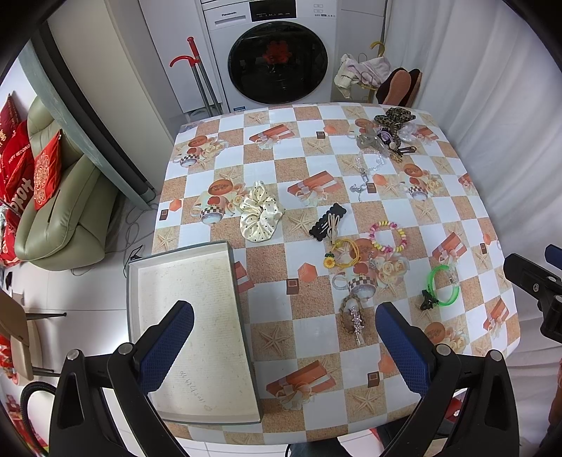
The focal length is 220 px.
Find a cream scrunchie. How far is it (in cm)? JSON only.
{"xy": [260, 210], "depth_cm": 37.2}
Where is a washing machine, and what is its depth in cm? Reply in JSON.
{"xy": [293, 65], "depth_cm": 80.6}
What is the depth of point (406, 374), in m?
0.07
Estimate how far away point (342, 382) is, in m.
0.27
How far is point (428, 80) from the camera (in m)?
0.55
